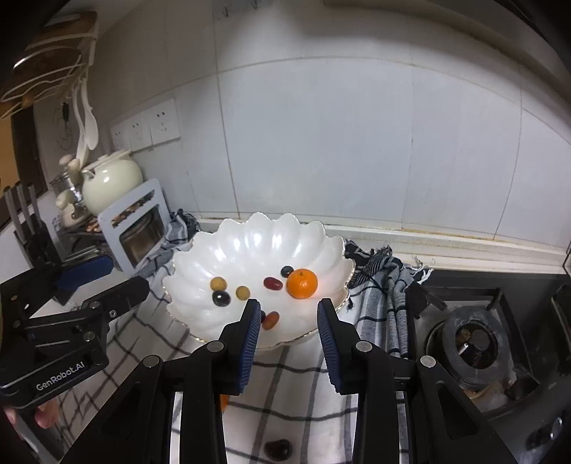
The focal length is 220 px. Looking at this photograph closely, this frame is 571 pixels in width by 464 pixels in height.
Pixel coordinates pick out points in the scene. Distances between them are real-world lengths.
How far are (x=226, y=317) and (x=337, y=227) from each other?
0.864 ft

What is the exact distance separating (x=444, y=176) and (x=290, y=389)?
0.415 metres

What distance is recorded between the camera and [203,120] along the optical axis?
1.158ft

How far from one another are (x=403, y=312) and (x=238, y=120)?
40.2 cm

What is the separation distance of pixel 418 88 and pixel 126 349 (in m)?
0.631

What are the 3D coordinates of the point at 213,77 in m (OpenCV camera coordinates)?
(-0.136, -0.305, 0.297)

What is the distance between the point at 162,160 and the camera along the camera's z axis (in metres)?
0.422

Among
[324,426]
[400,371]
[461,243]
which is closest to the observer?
[400,371]

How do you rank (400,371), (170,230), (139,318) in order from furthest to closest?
(170,230) → (139,318) → (400,371)

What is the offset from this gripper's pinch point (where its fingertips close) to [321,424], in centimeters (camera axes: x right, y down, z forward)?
(3.5, 16.0, 5.1)

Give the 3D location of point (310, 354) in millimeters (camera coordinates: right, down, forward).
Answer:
(28, 138, 255)

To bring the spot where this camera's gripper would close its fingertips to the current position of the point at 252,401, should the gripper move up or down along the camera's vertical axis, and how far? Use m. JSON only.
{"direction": "down", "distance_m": 0.147}

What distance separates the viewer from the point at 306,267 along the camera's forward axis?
0.381 m

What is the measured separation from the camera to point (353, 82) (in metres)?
0.264

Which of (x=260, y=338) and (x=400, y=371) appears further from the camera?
(x=260, y=338)

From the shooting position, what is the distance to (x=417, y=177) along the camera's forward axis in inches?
12.99

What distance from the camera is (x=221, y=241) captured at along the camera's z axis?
399 mm

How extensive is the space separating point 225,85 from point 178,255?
1.025 ft

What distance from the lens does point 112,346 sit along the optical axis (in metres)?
0.254

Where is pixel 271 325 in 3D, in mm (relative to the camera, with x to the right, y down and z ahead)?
(-24, 108, 285)

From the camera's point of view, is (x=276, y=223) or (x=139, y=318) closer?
(x=139, y=318)

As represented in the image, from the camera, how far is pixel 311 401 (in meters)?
0.202

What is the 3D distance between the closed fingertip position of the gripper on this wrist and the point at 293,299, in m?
0.204

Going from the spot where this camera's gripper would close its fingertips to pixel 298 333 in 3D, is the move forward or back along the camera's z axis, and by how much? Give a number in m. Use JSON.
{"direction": "forward", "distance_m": 0.139}

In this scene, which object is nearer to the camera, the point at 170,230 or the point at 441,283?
the point at 441,283

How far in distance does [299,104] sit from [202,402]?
0.382m

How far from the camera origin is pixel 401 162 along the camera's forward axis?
12.73 inches
